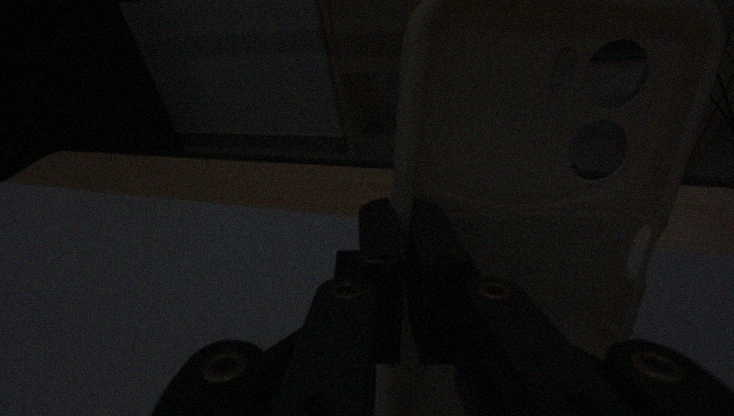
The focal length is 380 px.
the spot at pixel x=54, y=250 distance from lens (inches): 13
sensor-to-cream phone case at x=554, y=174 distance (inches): 5
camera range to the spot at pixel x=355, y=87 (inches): 59
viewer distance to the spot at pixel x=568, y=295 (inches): 6
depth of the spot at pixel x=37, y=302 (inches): 11
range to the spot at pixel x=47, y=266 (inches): 12
